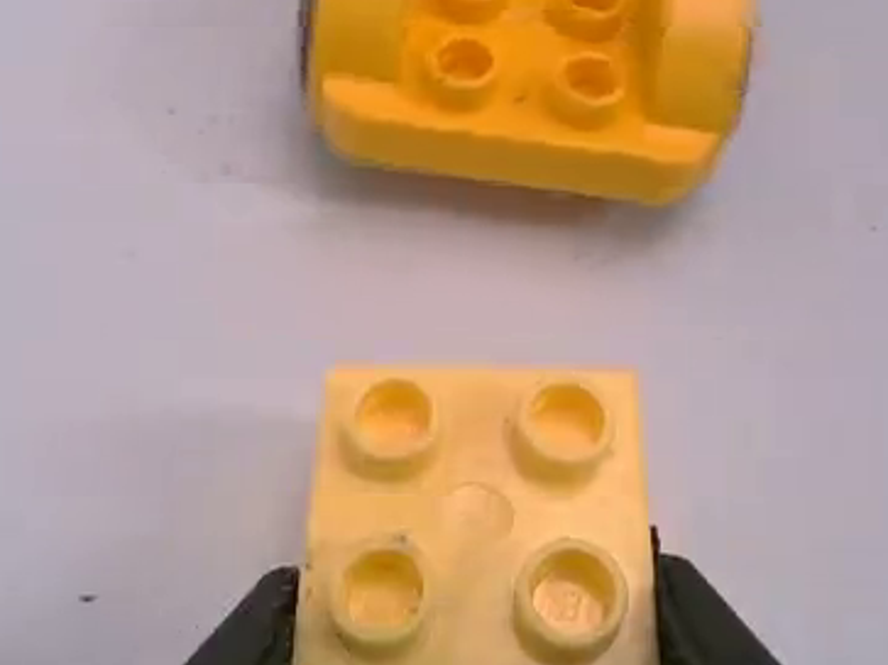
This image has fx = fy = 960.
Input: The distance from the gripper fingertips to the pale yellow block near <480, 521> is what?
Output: Estimated at 0.5 inches.
